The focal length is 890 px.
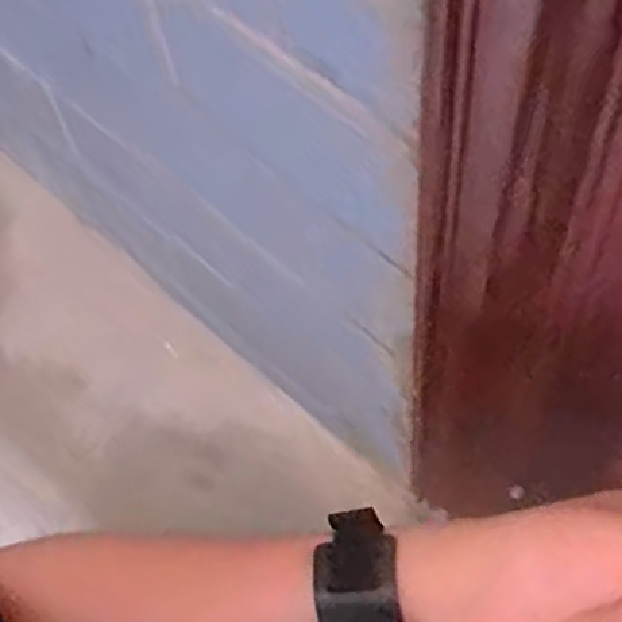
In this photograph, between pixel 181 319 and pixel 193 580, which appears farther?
pixel 181 319

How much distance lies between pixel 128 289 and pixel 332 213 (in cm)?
47.0

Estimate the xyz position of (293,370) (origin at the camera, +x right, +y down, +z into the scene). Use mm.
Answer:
(-41, 146, 2152)

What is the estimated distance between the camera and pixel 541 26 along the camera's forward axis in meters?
0.61

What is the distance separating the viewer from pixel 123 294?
6.449ft

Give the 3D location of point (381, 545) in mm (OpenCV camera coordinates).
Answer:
(29, 99, 365)

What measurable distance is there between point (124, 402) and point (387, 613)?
155.2 cm

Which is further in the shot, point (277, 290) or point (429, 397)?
point (277, 290)

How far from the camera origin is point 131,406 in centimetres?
183.4

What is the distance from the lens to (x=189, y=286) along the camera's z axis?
83.79 inches

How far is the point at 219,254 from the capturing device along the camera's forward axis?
2.09m

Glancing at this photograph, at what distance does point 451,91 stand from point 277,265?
4.699ft

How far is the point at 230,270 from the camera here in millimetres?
2109

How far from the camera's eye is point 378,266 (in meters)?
2.04

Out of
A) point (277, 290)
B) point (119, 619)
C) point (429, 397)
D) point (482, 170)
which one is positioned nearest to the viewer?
point (119, 619)

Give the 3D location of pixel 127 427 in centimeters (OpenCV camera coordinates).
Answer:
(-37.1, 23.8, 182.3)

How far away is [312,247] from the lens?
2054mm

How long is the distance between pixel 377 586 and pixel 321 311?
1.75 metres

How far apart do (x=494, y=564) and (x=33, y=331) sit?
1.81 meters

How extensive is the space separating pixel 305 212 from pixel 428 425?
0.99 metres

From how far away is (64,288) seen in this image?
2.04 metres

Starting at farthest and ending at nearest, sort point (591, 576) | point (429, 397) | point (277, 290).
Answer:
1. point (277, 290)
2. point (429, 397)
3. point (591, 576)

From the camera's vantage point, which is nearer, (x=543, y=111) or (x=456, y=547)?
(x=456, y=547)
